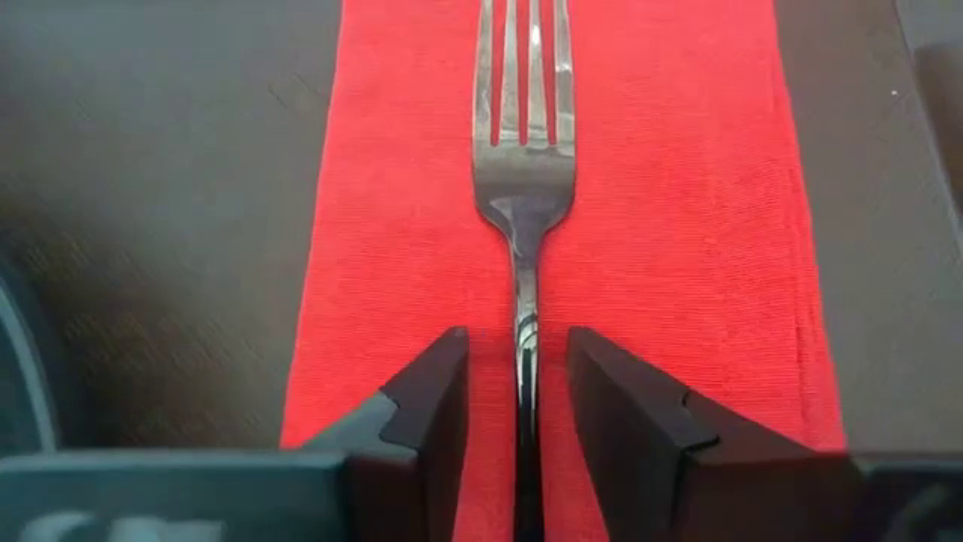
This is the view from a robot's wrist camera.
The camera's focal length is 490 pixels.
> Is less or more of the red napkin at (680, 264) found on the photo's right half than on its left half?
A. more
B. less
A.
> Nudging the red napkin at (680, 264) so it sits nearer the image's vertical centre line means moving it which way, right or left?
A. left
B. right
A.
